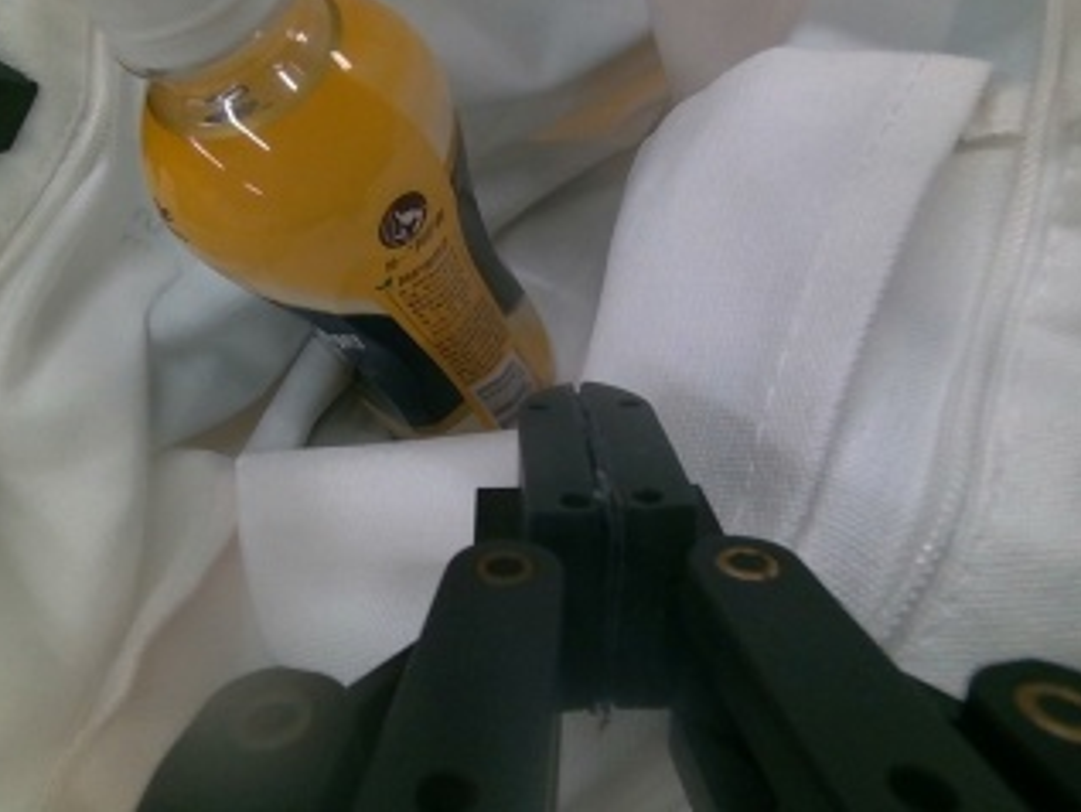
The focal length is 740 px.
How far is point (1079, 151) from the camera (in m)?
0.12
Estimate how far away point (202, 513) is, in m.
0.21
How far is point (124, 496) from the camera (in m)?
0.20
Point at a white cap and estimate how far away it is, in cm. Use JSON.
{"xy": [172, 32], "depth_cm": 10.3}
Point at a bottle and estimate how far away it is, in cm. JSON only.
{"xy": [305, 172], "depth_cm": 12.2}
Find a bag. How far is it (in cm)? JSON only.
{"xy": [1011, 411], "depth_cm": 10.8}
